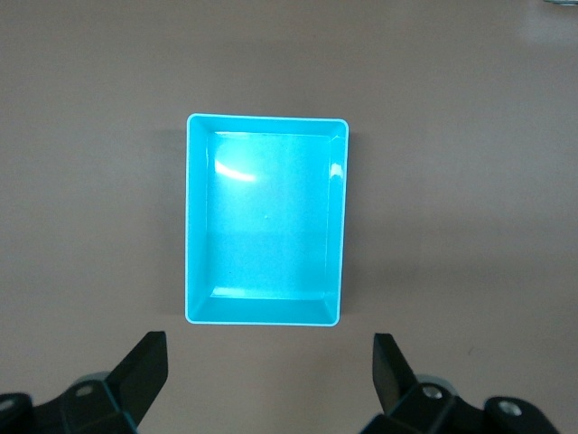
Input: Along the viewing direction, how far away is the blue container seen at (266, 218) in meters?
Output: About 0.635 meters.
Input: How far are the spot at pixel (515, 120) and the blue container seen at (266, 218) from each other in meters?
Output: About 0.489 meters.
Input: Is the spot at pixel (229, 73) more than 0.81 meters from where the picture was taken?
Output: Nope.
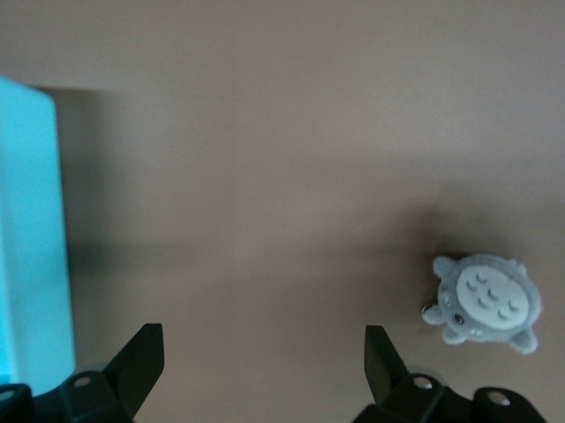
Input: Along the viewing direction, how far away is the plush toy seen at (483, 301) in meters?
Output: About 0.342 meters.
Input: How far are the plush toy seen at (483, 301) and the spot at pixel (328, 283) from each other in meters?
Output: About 0.157 meters.
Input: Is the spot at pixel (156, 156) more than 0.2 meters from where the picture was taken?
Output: Yep.
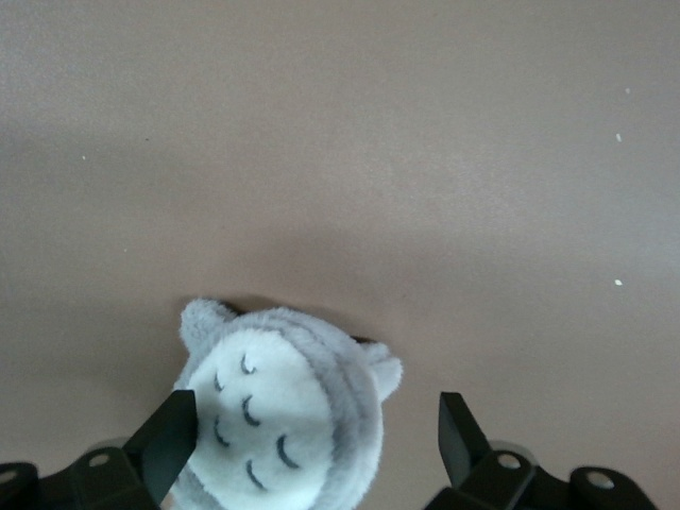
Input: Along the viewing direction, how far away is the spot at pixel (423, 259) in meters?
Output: About 0.210 meters.
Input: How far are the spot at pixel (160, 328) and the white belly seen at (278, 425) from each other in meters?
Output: About 0.081 meters.
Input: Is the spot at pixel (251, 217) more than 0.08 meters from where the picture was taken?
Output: Yep.
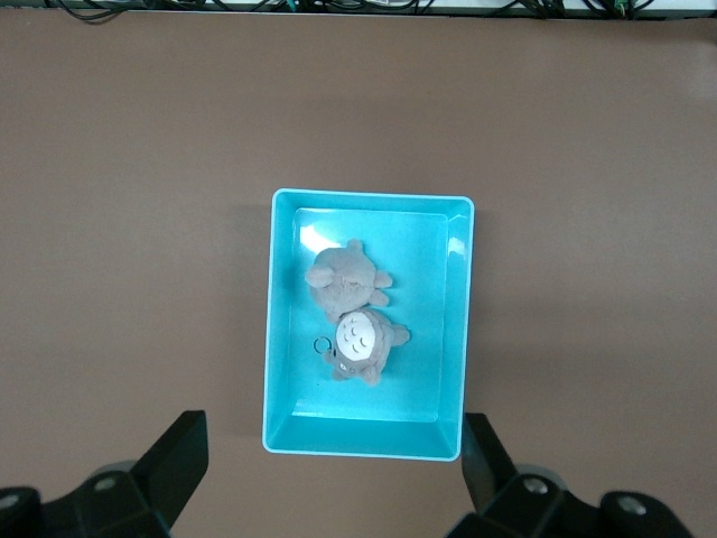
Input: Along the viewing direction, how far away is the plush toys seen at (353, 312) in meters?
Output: About 0.564 meters.
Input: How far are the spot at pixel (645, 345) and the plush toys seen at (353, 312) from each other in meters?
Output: About 0.428 meters.
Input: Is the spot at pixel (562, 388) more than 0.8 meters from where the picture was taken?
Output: Nope.
